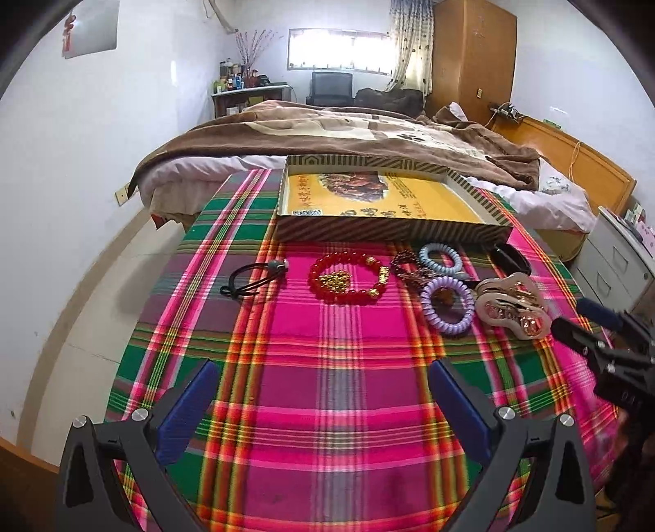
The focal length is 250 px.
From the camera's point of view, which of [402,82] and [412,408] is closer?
[412,408]

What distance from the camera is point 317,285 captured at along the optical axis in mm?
225

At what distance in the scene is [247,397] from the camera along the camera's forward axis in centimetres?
15.5

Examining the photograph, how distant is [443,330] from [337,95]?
9.027ft

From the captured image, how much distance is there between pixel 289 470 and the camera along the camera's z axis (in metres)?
0.12

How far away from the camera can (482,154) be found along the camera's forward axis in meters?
1.06

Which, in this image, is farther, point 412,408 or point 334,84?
point 334,84

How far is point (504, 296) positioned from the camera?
18.5 centimetres

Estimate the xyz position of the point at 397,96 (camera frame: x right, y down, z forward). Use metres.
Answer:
(0.727, -1.896, 1.912)

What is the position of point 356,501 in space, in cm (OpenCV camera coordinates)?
(1.9, 12.7, 10.8)

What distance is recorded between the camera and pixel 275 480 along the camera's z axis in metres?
0.12

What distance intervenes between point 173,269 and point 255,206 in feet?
0.50

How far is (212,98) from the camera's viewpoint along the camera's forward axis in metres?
1.76

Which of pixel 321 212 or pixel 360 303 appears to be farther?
pixel 321 212

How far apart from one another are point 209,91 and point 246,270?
100.41 inches

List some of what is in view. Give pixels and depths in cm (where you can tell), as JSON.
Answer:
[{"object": "blue coil tie", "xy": [440, 262]}, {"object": "shallow striped box", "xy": [393, 229], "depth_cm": 27.2}, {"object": "purple coil tie", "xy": [448, 305]}, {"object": "brown blanket", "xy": [369, 135], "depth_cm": 88.9}, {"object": "red bead bracelet", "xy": [348, 278]}, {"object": "dark bead bracelet", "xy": [403, 266]}]

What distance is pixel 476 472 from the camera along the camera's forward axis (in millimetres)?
113

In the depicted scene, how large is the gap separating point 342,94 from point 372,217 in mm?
2636
